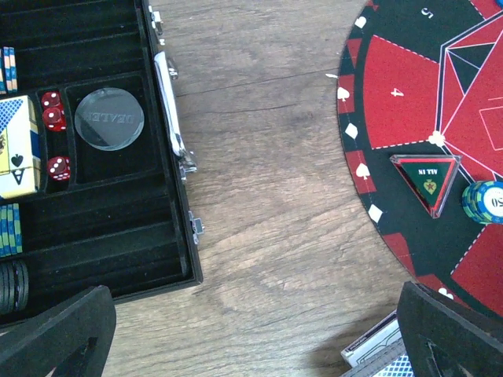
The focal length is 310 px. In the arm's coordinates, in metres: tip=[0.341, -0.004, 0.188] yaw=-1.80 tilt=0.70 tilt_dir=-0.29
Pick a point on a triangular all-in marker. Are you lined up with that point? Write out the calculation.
Triangular all-in marker: at (428, 174)
Where the gripper would land, going straight down: (246, 285)
Offset right in the image ≈ 0.176 m
Offset up in the image ≈ 0.101 m
Image right, in the arm's axes = (cos(yaw), sin(yaw)) = (cos(-1.80), sin(-1.80)) = (-0.227, -0.974)
Image up, in the arm's axes = (-sin(yaw), cos(yaw)) = (0.974, -0.227)
Move = offset right × image right + offset up × image up = 0.176 × (-0.227, -0.974) + 0.101 × (0.974, -0.227) = (0.058, -0.194) m
Target = tip + move = (0.341, -0.004) + (0.058, -0.194) = (0.399, -0.198) m
Length of the move = √(0.058² + (-0.194)²) = 0.202 m
Lined up (within 0.02 m)? 0.202 ≥ 0.02, so no
